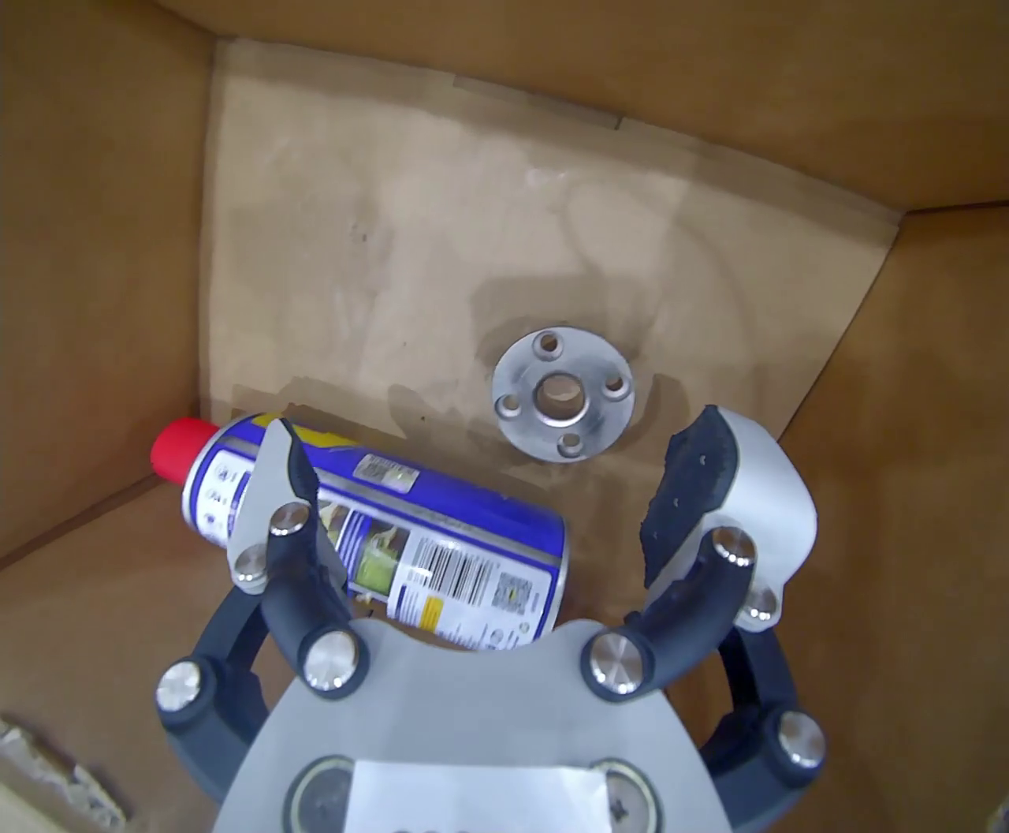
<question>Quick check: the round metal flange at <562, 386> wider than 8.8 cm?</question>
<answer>No.</answer>
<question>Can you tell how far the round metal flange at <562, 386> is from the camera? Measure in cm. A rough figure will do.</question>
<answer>About 15 cm.</answer>
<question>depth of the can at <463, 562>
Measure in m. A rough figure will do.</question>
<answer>About 0.14 m.</answer>
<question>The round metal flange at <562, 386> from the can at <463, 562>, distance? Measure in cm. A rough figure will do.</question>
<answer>About 8 cm.</answer>
